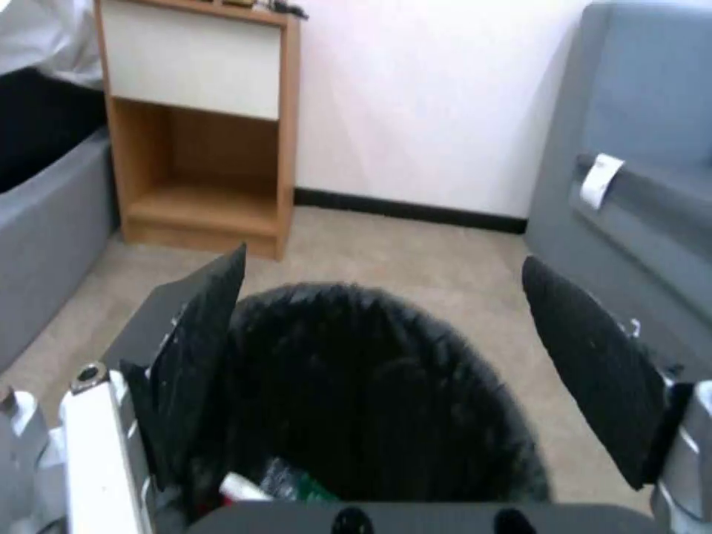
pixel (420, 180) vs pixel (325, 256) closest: Pixel (325, 256)
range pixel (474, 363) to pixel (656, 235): 67.4 cm
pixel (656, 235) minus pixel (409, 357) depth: 38.3 cm
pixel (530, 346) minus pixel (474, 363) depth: 52.0 cm
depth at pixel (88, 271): 79.3 cm
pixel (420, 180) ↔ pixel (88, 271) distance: 94.7 cm
